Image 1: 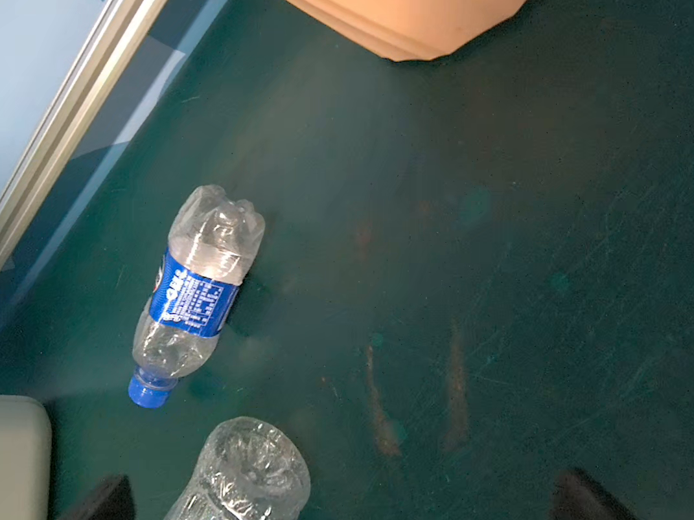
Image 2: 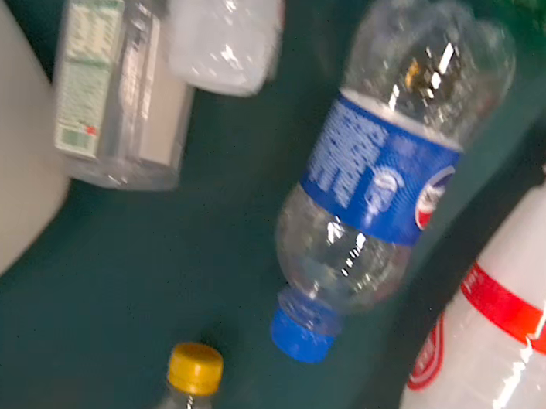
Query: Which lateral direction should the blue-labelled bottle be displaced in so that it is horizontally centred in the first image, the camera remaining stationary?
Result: right
